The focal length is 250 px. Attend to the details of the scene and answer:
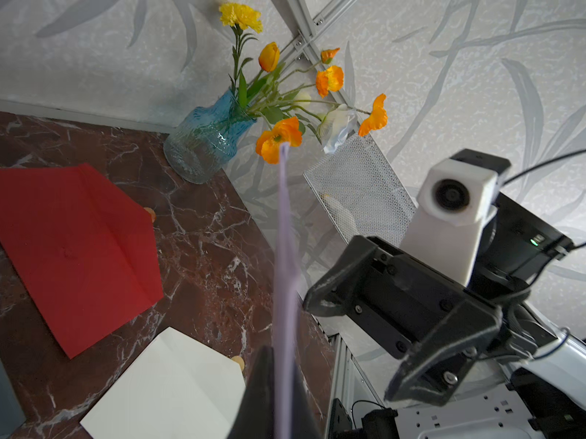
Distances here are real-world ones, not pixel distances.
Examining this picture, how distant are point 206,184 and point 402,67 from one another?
562mm

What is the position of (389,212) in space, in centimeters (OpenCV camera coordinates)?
(25.8, -1.8, 69.4)

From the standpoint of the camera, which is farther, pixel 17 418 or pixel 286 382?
pixel 17 418

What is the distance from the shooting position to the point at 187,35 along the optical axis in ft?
1.443

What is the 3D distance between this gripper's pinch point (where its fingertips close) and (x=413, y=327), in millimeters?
143

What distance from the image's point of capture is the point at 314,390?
0.566 m

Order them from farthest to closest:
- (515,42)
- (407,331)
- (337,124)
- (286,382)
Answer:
(515,42) > (337,124) > (407,331) > (286,382)

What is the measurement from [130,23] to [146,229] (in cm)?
29.7

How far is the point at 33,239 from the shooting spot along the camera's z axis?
258 mm

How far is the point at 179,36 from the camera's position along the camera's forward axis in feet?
1.416

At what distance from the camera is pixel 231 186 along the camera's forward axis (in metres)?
0.706

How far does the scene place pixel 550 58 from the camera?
566 millimetres

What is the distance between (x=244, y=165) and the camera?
2.592ft

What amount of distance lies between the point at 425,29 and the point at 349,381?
875mm

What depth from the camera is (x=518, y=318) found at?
0.256 m

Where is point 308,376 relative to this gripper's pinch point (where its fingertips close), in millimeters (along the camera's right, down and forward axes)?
(39, 286, 475)

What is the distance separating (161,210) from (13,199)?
7.78 inches

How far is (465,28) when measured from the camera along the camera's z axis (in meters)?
0.589

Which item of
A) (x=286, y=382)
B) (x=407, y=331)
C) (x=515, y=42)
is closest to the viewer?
(x=286, y=382)

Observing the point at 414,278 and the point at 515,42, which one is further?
the point at 515,42

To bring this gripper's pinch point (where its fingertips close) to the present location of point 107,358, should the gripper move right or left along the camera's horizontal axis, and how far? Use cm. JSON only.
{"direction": "left", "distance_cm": 20.6}

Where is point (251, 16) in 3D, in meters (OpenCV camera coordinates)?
(-0.073, -0.323, 0.412)

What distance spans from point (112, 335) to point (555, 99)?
0.919 meters

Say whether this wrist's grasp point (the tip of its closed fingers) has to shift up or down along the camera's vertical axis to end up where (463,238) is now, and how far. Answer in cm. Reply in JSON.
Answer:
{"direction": "up", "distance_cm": 3.8}

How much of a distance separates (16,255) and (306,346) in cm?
56.8

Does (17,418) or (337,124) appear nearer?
(17,418)

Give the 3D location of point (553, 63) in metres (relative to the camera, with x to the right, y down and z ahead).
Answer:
(0.551, -0.313, 0.565)
